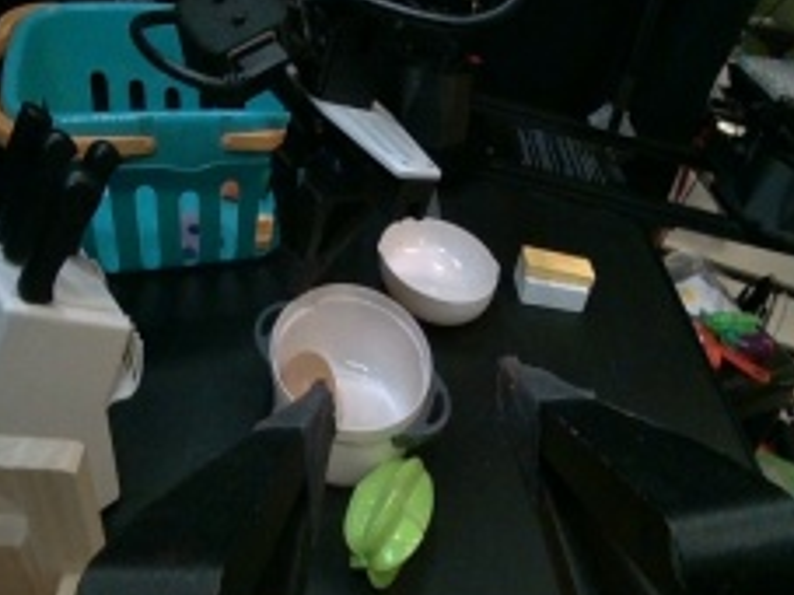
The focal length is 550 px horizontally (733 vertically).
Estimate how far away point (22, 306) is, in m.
0.261
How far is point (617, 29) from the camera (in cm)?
104.0
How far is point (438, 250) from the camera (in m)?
0.629
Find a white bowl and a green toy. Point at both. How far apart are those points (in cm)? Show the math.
White bowl: pixel (438, 271), depth ~ 61.5 cm
Green toy: pixel (390, 516), depth ~ 36.8 cm
Difference across the image ~ 14.4 cm
Depth difference = 61.5 - 36.8 = 24.7 cm
Total distance = sqrt(difference across the image**2 + depth difference**2) = sqrt(14.4**2 + 24.7**2) = 28.6 cm
